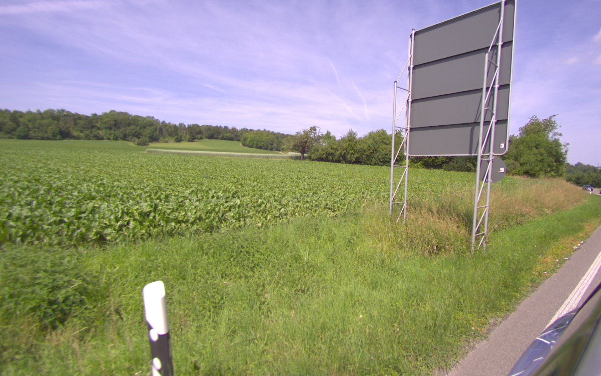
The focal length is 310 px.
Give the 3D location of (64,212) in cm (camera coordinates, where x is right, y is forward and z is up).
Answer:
(-460, 616, -53)

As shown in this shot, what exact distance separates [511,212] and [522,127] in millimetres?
61464

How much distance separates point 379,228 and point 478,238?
255cm

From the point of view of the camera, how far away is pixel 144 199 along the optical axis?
29.2 feet

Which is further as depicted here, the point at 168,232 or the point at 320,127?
the point at 320,127

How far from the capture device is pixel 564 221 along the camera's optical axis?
11.6m

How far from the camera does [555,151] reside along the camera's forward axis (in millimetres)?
47021

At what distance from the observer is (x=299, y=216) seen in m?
7.85

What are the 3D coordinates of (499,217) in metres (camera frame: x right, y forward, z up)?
(6.78, 10.40, -1.06)

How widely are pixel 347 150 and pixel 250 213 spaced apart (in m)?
55.4

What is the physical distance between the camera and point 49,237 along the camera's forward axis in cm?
476

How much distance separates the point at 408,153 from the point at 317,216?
303 centimetres

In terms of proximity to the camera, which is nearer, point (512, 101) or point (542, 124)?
point (512, 101)

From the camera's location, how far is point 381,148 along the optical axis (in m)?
58.3

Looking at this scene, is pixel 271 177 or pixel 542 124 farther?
pixel 542 124

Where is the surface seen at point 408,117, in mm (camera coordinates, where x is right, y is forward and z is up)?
(3128, 8671, 1805)

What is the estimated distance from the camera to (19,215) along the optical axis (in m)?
5.51

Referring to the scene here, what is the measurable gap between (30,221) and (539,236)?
11.4 metres

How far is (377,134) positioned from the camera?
6073 cm

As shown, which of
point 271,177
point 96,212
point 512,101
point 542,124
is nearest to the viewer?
point 96,212

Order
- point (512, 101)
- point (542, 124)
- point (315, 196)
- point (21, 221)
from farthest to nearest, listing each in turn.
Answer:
point (542, 124) > point (315, 196) > point (512, 101) > point (21, 221)

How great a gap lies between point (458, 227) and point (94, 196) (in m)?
9.81

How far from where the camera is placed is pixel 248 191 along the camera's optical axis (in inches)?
474
